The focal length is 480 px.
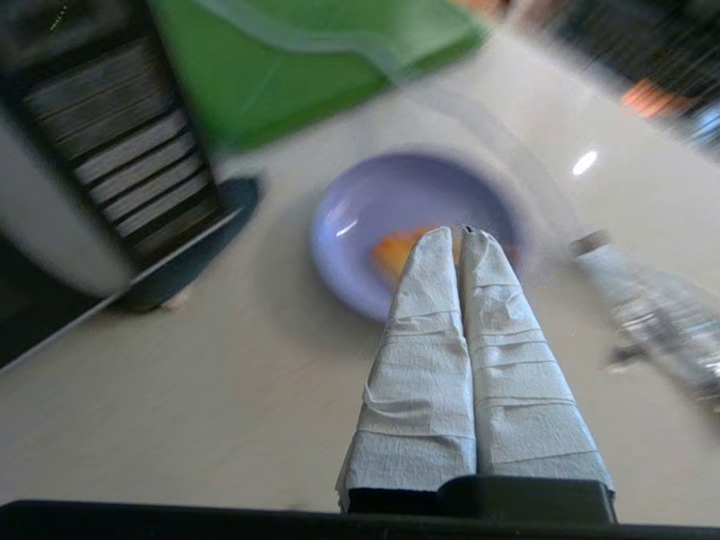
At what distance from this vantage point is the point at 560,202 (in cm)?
49.2

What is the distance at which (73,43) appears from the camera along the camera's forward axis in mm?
247

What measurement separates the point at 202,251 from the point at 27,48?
0.209 meters

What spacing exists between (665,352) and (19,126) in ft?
1.619

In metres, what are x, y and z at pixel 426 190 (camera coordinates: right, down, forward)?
(0.070, -0.082, 0.497)

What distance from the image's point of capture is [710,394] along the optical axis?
15.34 inches

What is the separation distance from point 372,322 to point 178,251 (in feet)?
0.547

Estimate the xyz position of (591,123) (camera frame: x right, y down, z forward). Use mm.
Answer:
(274, -173, 544)

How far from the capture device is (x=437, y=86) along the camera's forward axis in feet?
1.861

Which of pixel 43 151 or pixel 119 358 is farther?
pixel 119 358

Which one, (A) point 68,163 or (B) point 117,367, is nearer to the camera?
(A) point 68,163

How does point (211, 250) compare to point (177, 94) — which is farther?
point (211, 250)

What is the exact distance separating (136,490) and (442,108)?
469 mm

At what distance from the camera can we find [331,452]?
0.359m

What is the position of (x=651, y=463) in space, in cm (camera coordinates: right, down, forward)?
(23.4, 15.6, 36.3)

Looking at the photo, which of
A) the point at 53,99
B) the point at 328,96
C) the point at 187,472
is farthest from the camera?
the point at 328,96

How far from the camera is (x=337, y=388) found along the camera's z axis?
1.249ft

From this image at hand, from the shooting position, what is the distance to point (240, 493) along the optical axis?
13.70 inches

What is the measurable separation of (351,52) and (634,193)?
1.174 feet

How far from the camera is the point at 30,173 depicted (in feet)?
0.898

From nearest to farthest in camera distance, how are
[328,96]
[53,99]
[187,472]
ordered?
[53,99] → [187,472] → [328,96]

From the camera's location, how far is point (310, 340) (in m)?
0.398

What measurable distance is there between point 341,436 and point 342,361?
0.058 meters
